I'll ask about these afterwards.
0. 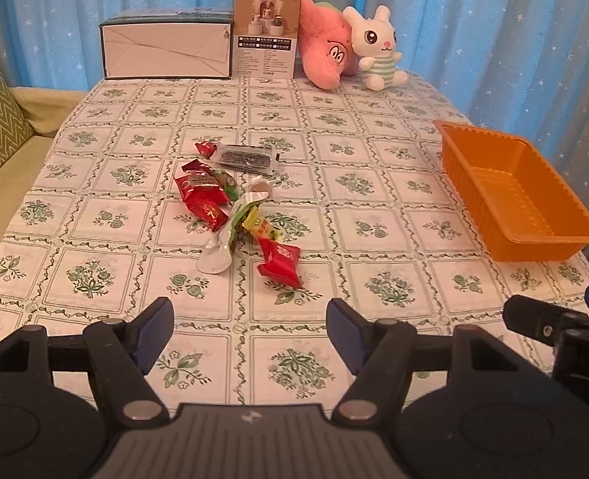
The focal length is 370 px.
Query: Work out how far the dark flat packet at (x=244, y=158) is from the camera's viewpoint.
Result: 18.6 inches
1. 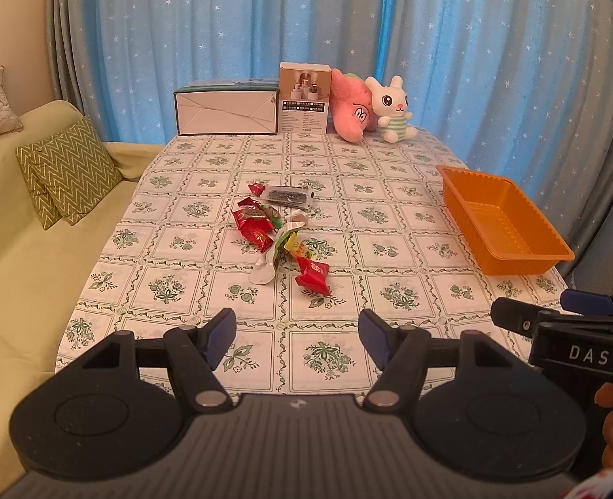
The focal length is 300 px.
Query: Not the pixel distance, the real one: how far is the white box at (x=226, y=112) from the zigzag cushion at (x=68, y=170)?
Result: 30.7 inches
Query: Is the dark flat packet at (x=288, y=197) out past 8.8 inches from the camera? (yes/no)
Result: yes
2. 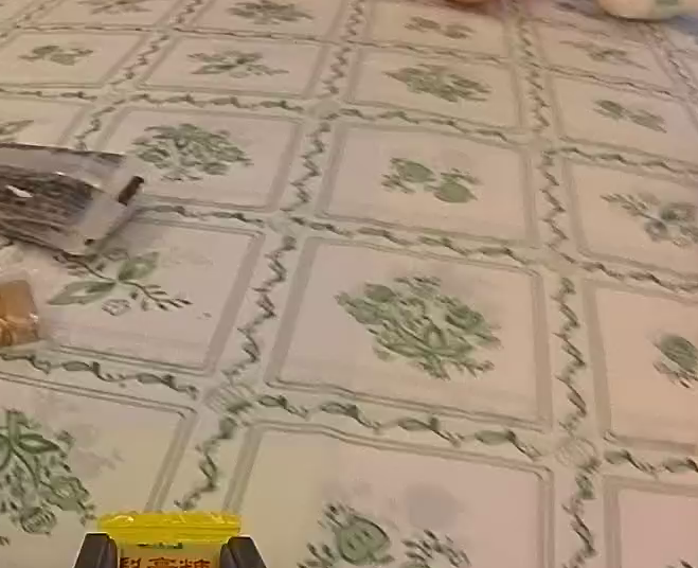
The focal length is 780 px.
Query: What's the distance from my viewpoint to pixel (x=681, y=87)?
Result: 17.0 inches
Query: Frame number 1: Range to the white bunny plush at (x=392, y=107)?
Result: 27.5 inches
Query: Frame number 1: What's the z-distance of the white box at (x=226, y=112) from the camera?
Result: 27.1 inches
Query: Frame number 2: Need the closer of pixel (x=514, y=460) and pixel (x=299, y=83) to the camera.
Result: pixel (x=514, y=460)
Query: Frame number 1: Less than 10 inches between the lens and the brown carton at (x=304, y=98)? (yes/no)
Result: no
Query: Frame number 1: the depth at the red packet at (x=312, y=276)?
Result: 13.9 inches
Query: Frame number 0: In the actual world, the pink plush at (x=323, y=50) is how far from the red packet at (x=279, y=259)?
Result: 21.9 inches
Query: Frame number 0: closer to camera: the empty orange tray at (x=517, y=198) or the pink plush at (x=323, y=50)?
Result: the empty orange tray
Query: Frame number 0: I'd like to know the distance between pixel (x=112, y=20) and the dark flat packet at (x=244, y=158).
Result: 18.4 inches
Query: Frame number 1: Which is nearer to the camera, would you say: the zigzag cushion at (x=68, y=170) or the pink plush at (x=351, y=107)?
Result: the pink plush
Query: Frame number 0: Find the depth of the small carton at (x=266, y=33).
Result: 26.3 inches
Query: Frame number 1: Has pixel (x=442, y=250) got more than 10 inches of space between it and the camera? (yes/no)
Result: yes
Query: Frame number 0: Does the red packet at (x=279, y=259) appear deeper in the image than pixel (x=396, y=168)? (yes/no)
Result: no
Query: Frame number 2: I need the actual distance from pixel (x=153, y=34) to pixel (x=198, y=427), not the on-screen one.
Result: 11.4 inches
